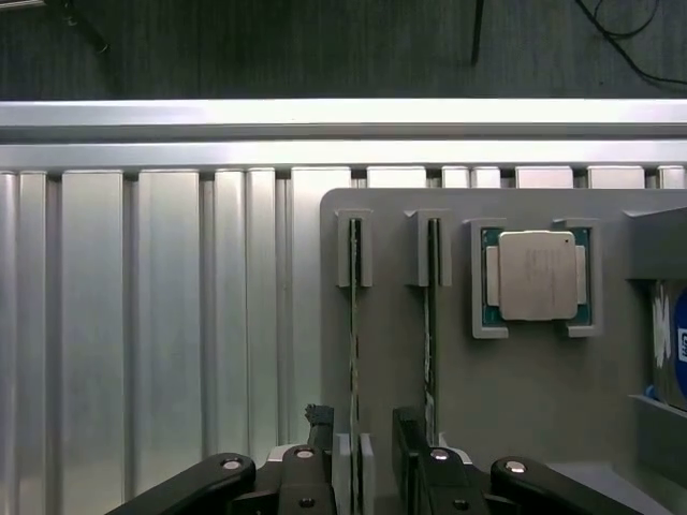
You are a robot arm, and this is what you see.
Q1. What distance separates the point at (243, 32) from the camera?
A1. It's about 42 in away.

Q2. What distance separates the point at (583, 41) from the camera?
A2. It's about 44 in away.

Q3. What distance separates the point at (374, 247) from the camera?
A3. It's about 8 in away.

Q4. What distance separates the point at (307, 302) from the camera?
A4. It's about 9 in away.

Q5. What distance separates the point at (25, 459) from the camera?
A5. It's about 8 in away.

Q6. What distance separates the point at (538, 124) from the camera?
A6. It's about 9 in away.

